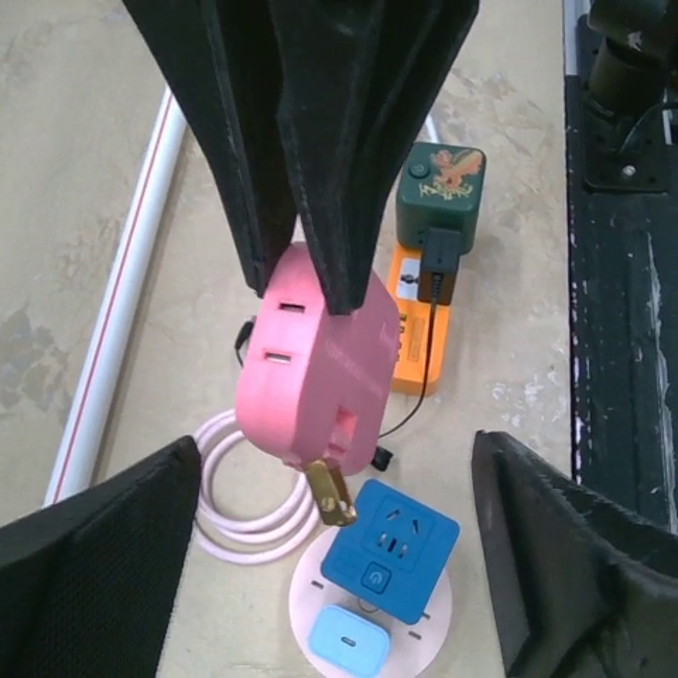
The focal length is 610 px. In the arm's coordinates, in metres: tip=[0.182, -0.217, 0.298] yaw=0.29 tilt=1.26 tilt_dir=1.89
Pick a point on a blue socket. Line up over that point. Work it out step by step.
Blue socket: pixel (391, 551)
Going straight down, the gripper lands at: (352, 460)
Gap right in the picture ≈ 0.002 m
Gap up in the picture ≈ -0.007 m
Picture right, in the arm's axes = (cos(yaw), sin(yaw)) = (cos(0.29), sin(0.29)) = (0.958, 0.286)
Picture up, in the arm's axes = (-sin(yaw), cos(yaw)) = (-0.286, 0.958)
Move = gap right × picture right + gap up × picture up = 0.002 × (0.958, 0.286) + (-0.007) × (-0.286, 0.958) = (0.004, -0.006) m
New position = tip + move = (0.182, -0.217) + (0.004, -0.006) = (0.186, -0.223) m
Distance to move = √(0.004² + (-0.006)²) = 0.007 m
Lined up before moving (within 0.02 m)? 0.007 < 0.02, so yes
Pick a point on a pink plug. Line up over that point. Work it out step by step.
Pink plug: pixel (314, 360)
Going straight down, the gripper lands at: (352, 460)
Gap right in the picture ≈ -0.006 m
Gap up in the picture ≈ 0.015 m
Picture right, in the arm's axes = (cos(yaw), sin(yaw)) = (cos(0.29), sin(0.29)) = (0.958, 0.286)
Picture up, in the arm's axes = (-sin(yaw), cos(yaw)) = (-0.286, 0.958)
Move = gap right × picture right + gap up × picture up = -0.006 × (0.958, 0.286) + 0.015 × (-0.286, 0.958) = (-0.010, 0.013) m
New position = tip + move = (0.182, -0.217) + (-0.010, 0.013) = (0.172, -0.204) m
Distance to move = √((-0.010)² + 0.013²) = 0.016 m
Lined up before moving (within 0.02 m)? 0.016 < 0.02, so yes
